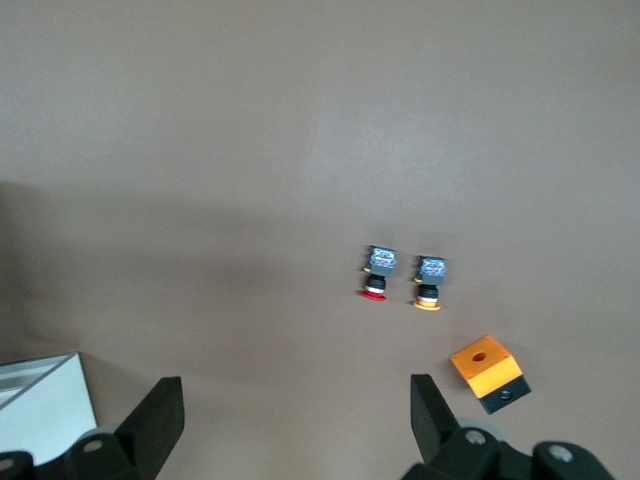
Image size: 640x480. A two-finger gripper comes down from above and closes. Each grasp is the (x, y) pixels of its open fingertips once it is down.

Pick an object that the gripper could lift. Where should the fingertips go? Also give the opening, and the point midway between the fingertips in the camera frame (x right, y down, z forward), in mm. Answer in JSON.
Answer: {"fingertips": [[400, 275], [449, 290]], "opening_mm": 80, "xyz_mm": [156, 62, 588]}

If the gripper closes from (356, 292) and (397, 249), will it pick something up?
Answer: Yes

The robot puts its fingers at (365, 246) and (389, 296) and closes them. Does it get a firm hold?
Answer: Yes

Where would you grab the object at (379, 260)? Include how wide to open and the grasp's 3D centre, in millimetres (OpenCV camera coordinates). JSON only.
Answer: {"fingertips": [[357, 267], [394, 275]], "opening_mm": 57, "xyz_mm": [81, 45, 584]}

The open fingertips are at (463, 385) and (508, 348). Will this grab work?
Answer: Yes

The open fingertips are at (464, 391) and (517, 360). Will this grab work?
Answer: Yes

